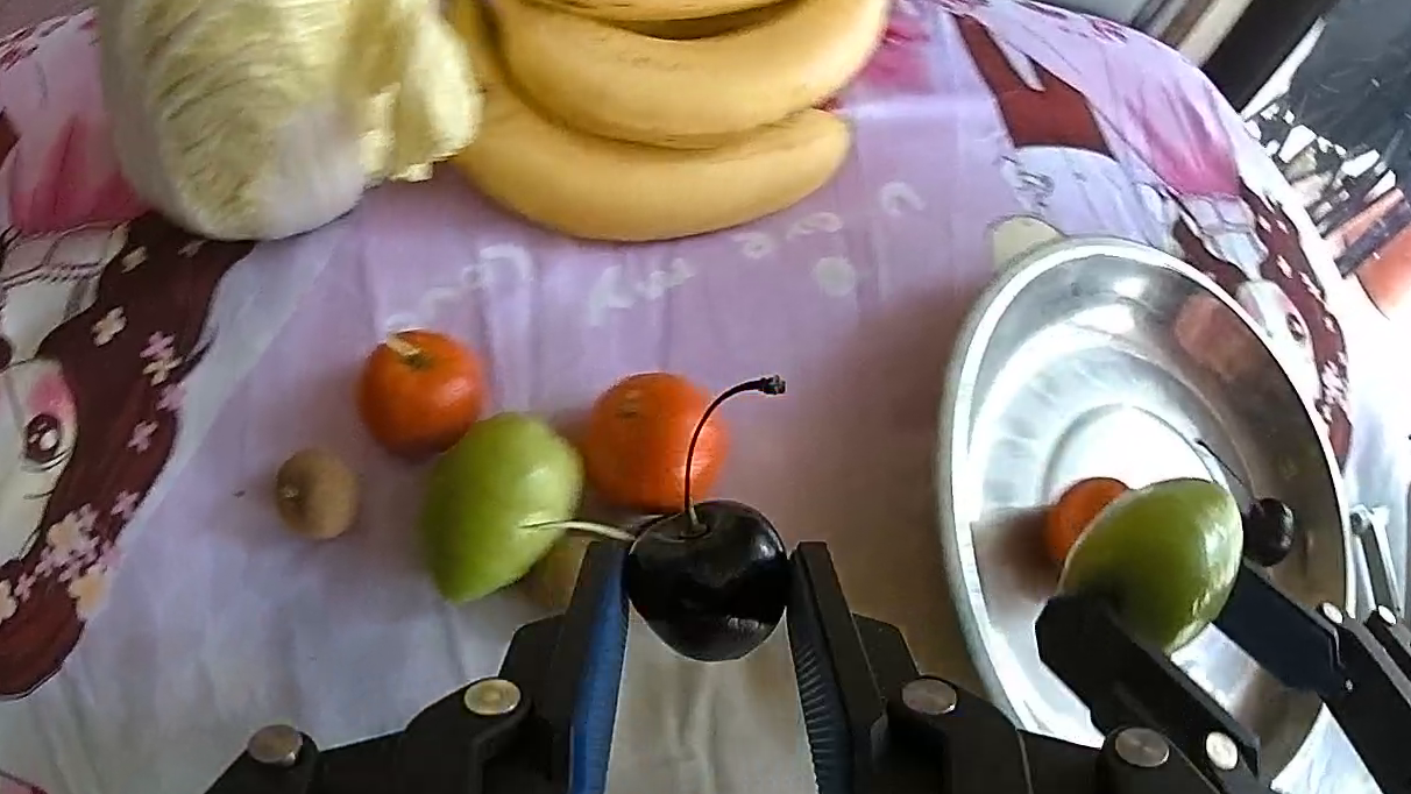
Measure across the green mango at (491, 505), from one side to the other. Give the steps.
Real span ≈ 3.8 cm
Edge pixels: (441, 455), (543, 557)
Apparent span = sqrt((543 - 441)^2 + (557 - 455)^2) = 144 px
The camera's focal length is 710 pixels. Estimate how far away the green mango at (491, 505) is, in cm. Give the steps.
Distance = focal length * real span / apparent span = 710 * 3.8 / 144 = 18.7 cm
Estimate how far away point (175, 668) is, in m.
0.159
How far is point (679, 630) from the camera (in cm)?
11.7
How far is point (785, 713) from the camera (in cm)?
19.0
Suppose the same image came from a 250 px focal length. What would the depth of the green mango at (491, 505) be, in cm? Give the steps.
Distance = focal length * real span / apparent span = 250 * 3.8 / 144 = 6.6 cm
